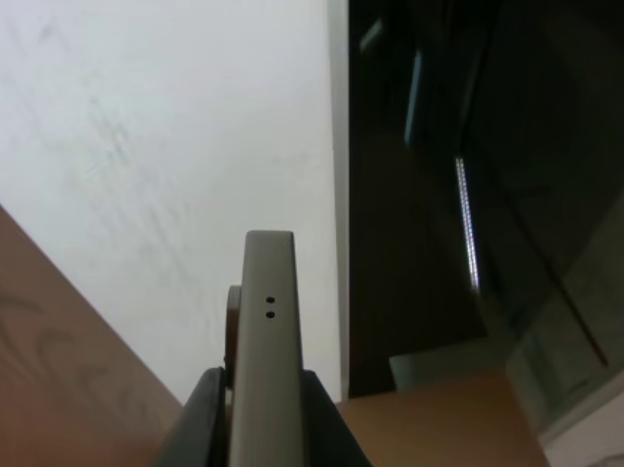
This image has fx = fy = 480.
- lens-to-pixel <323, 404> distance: 7.7 centimetres
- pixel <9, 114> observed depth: 39.4 centimetres
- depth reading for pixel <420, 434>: 111.0 centimetres
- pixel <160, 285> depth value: 65.3 centimetres
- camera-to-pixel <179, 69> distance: 39.8 centimetres
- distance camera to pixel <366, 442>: 111.1 centimetres
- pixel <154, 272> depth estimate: 62.5 centimetres
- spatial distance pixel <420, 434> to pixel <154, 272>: 78.1 centimetres
